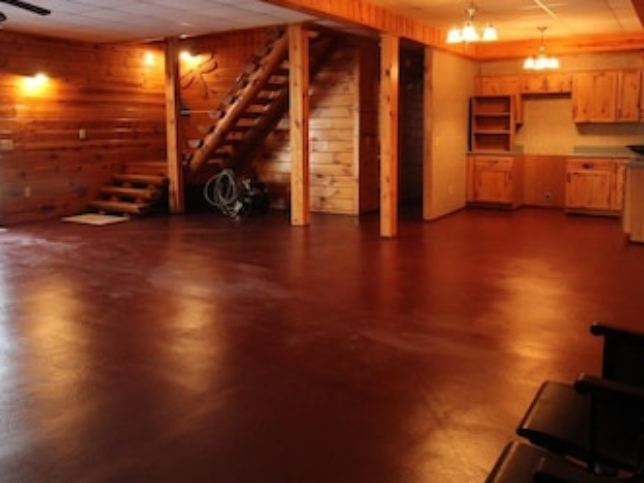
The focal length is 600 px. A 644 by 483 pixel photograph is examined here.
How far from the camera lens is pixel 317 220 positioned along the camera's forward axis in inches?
341

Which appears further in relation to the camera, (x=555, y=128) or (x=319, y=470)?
(x=555, y=128)

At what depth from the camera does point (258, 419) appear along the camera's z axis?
2898 mm

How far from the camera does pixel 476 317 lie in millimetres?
4314

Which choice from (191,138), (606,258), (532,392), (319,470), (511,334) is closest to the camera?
(319,470)

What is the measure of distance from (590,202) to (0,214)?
8.54 meters

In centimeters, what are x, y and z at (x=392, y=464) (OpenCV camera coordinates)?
(29, 90, 252)

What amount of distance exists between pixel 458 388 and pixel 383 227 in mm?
4354

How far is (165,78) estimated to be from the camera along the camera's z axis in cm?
957

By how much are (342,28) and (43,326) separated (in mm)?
5169

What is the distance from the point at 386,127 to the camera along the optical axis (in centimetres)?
738

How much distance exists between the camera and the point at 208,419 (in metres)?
2.90

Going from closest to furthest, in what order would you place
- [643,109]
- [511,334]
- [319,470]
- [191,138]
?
[319,470] < [511,334] < [643,109] < [191,138]

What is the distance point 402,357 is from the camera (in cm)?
361

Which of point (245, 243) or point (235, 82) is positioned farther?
point (235, 82)

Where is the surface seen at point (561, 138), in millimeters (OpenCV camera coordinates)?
(3994, -1727, 9799)

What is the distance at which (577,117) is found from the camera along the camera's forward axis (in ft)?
30.1

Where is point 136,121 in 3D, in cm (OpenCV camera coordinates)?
(-319, -209, 1022)

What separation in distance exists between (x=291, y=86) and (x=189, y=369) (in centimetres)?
520

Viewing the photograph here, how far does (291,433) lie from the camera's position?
2.77 meters

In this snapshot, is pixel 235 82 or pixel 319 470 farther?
pixel 235 82

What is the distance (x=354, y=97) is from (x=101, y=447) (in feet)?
23.3

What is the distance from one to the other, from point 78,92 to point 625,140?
8.60 metres
